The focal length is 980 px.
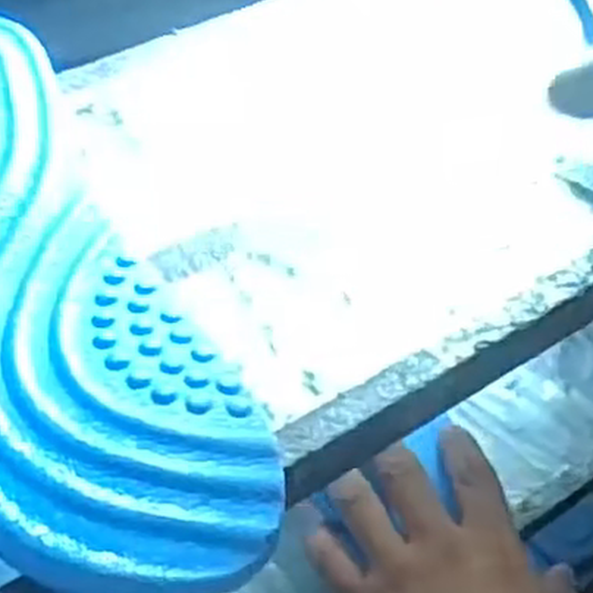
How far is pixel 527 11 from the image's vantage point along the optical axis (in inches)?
17.53

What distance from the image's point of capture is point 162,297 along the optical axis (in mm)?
308

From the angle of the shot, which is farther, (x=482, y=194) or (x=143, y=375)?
(x=482, y=194)

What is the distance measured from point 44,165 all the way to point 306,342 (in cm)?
11.2

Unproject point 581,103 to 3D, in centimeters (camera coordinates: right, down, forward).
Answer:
(10.7, -7.1, 37.3)

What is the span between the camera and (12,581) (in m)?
0.242

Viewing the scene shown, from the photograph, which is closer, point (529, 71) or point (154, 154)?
point (154, 154)

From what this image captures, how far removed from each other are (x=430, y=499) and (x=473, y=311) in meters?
0.128

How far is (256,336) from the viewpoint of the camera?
302 mm

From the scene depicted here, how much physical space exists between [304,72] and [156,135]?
8.0 cm

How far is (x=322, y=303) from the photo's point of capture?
12.49 inches

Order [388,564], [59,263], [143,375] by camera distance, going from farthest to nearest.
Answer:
[388,564] > [59,263] > [143,375]

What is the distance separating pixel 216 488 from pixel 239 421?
2.3 cm

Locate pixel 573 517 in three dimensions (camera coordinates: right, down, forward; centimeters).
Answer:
(19.9, 15.8, 68.8)

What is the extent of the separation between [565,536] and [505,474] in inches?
8.39

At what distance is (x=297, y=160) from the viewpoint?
1.250 feet

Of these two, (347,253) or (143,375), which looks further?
(347,253)

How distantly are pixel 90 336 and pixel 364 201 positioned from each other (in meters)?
0.122

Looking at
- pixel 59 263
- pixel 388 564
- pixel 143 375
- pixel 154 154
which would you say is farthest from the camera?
pixel 388 564

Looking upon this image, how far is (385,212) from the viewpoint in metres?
0.360

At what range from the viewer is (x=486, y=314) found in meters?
0.313

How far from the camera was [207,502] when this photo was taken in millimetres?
249

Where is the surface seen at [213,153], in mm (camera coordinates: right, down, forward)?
(-31, -53, 372)
